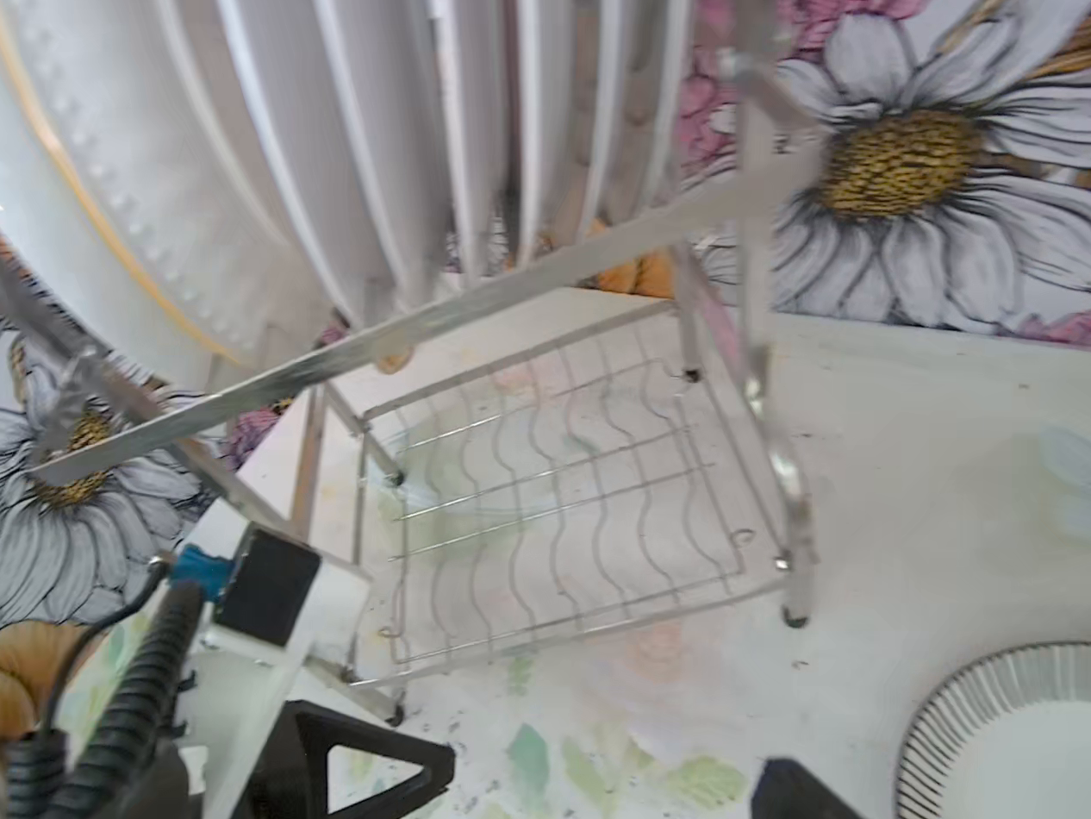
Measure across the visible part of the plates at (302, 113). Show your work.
Actual span ~ 2.6 cm
Edges: (254, 126), (338, 105)
Span in the image = sqrt((338 - 254)**2 + (126 - 105)**2) = 87 px
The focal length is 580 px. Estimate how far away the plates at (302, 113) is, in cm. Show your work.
Distance from the camera = focal length * actual span / span in the image = 580 * 2.6 / 87 = 17.3 cm
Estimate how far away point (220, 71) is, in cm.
19.2
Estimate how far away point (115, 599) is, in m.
0.68
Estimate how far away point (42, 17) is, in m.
0.17
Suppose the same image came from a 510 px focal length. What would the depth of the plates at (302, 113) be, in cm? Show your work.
Distance from the camera = focal length * actual span / span in the image = 510 * 2.6 / 87 = 15.2 cm
